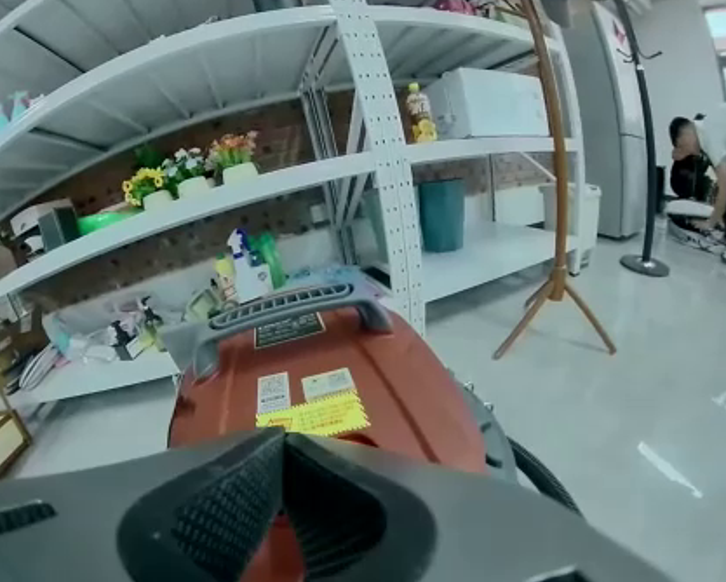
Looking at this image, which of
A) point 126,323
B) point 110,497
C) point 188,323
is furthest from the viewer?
point 126,323

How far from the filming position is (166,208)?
0.52 meters

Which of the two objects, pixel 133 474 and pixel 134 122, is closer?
pixel 133 474

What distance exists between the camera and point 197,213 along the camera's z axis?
1.808ft

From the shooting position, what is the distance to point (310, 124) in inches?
42.88

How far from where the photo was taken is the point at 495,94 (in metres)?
0.84

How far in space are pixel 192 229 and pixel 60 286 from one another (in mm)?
897

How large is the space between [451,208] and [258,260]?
2.560 feet

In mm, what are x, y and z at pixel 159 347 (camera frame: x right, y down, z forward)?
(-645, 182, 670)

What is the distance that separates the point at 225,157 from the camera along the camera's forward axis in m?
0.73

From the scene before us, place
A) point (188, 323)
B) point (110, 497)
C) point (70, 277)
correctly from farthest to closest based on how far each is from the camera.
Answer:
point (70, 277)
point (188, 323)
point (110, 497)

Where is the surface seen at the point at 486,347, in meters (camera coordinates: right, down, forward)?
(0.403, 0.175, 0.847)

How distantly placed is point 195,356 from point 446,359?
783 millimetres

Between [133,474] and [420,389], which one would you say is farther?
[420,389]

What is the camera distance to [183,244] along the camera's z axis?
1.09 m

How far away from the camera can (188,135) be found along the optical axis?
950mm

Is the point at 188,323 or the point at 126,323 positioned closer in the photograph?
the point at 188,323

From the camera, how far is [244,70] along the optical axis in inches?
27.18

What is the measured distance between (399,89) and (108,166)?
4.968ft

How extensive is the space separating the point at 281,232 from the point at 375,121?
2.548 ft

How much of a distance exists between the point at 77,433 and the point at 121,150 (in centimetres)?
122.8

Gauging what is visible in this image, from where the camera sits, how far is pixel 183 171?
0.68 meters

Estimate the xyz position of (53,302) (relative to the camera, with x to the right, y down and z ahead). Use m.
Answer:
(-1.717, 0.038, 0.844)
